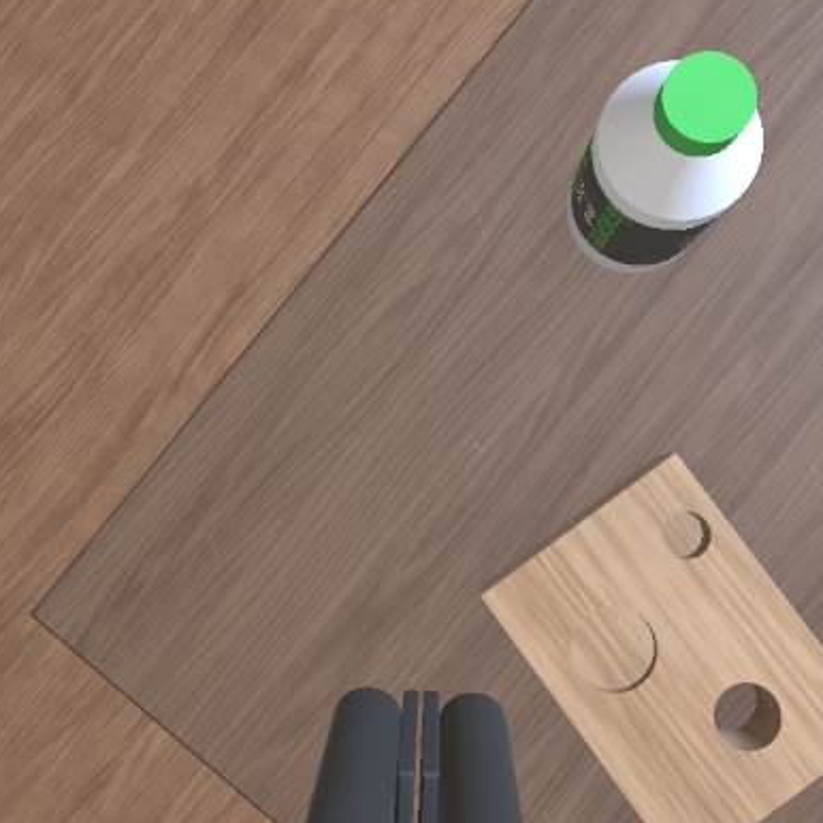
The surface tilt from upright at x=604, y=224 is 0°.
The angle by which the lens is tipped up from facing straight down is 5°.
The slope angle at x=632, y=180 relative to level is 55°.
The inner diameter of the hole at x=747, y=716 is 0.027 meters.
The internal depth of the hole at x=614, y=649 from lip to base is 0.007 meters.
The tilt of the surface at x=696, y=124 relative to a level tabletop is 1°.
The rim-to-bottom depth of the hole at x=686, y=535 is 0.013 meters.
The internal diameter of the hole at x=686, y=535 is 0.019 meters.
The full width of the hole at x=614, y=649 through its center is 0.035 meters.
